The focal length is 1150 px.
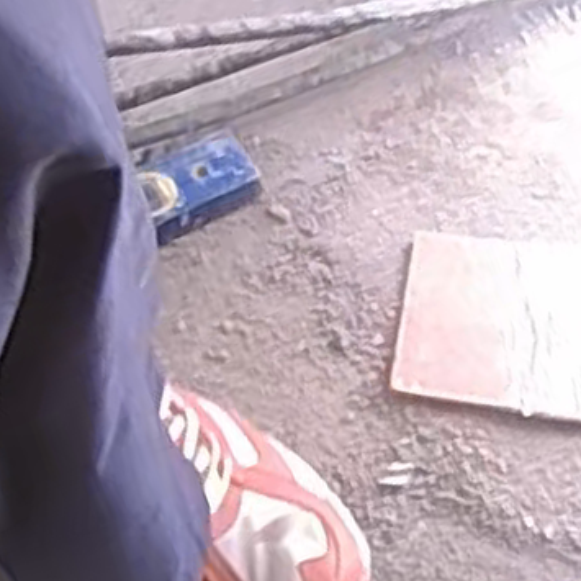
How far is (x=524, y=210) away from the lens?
0.75 m

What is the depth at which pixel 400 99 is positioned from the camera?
80.6 cm

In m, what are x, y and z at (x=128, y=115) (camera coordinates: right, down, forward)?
(-0.104, -0.112, 0.734)

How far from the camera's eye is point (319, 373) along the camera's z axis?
2.258 ft

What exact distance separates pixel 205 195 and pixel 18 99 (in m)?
0.55

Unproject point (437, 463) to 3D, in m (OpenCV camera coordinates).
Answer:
(0.084, 0.098, 0.651)

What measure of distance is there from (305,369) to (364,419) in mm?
49

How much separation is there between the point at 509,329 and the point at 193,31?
261 mm

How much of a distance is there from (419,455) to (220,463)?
141 mm

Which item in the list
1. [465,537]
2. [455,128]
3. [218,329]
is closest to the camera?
[465,537]

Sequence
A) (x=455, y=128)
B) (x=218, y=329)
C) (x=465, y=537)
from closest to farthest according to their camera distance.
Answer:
(x=465, y=537), (x=218, y=329), (x=455, y=128)

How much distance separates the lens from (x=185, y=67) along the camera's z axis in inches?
28.95

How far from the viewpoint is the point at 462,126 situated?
2.604ft

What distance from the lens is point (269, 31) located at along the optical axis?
0.71 m

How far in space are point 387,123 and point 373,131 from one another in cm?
1.2

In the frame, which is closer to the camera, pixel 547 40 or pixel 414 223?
pixel 414 223

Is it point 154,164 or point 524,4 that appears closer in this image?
point 154,164

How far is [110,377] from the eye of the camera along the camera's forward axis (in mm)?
281

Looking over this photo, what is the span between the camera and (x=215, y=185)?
738 mm

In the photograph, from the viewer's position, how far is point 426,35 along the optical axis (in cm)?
79.9

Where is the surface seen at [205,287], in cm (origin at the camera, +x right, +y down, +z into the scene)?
(-5.4, -0.2, 72.3)

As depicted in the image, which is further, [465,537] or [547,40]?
[547,40]

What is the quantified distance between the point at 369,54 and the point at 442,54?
2.66 inches
